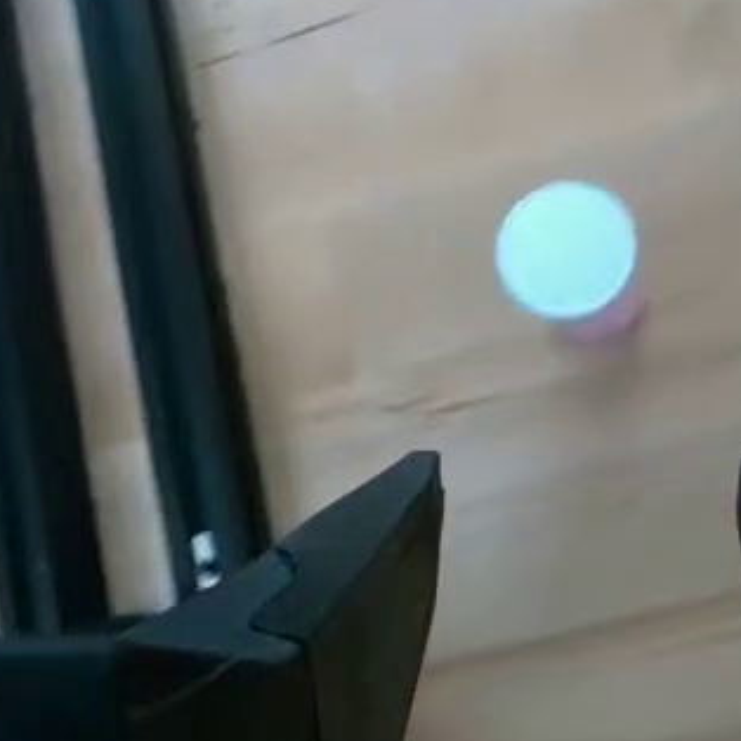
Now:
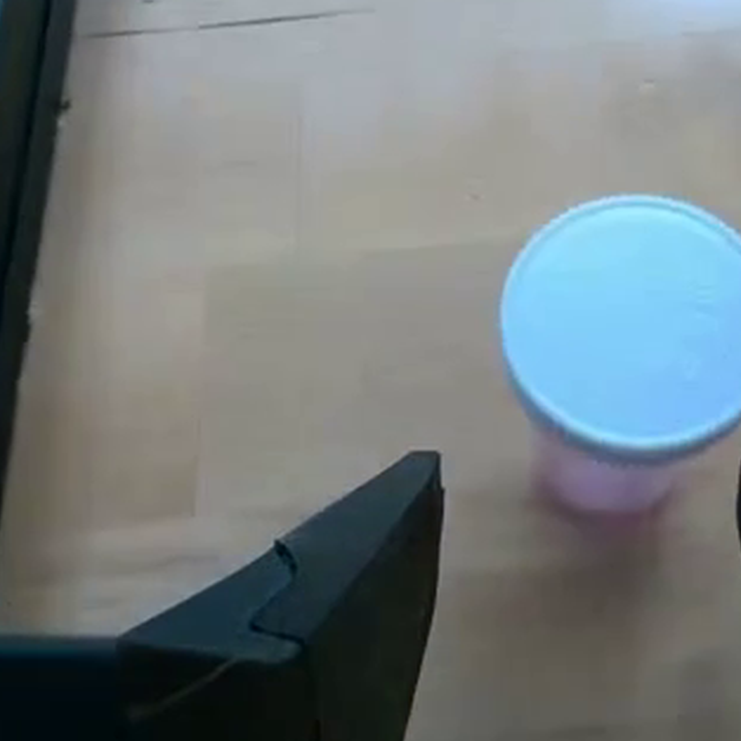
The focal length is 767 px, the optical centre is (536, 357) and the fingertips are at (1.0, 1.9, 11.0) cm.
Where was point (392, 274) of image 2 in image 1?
[446, 200]
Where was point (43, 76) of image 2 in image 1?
[177, 106]
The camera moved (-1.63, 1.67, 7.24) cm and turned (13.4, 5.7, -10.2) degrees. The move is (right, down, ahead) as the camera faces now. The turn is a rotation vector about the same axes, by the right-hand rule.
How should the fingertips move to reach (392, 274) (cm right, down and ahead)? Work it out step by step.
Match in image 1: (446, 200)
Lens distortion: small
Without the rotation = (446, 200) rotated by (-13.4, -5.7, 10.2) degrees = (384, 360)
Disparity in y = 360 − 274 = 86 px
Pixels from centre = 360 − 357 = 3 px
Depth = (focal length × move down − pixels from centre × move ahead) ÷ disparity = (767 × 1.67 − 3 × 7.24) ÷ 86 = (1280.89 − 21.72) ÷ 86 = 1259.17 ÷ 86 = 14.6 cm
Right of the camera = (x − centre x) × depth ÷ focal length = (392 − 536) × 14.6 ÷ 767 = -2.7 cm
Down from the camera = (y − centre y) × depth ÷ focal length = (274 − 357) × 14.6 ÷ 767 = -1.6 cm
From the fingertips = (right, down, depth) − fingertips = (-2.7, -1.6, 14.6) − (1.0, 1.9, 11.0) = (-3.7, -3.5, 3.6) cm
Between the fingers? no
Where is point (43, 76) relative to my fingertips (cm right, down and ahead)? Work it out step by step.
Match in image 1: (177, 106)
Lens distortion: small
Without the rotation = (177, 106) rotated by (-13.4, -5.7, 10.2) degrees = (139, 221)
Disparity in y = 221 − 76 = 145 px
Pixels from centre = 221 − 357 = -136 px
Depth = (focal length × move down − pixels from centre × move ahead) ÷ disparity = (767 × 1.67 − (-136) × 7.24) ÷ 145 = (1280.89 − (-984.64)) ÷ 145 = 2265.53 ÷ 145 = 15.6 cm
Right of the camera ≈ -10.2 cm
Down from the camera ≈ -5.8 cm
From the fingertips = (right, down, depth) − fingertips = (-10.2, -5.8, 15.6) − (1.0, 1.9, 11.0) = (-11.2, -7.7, 4.6) cm
Between the fingers? no
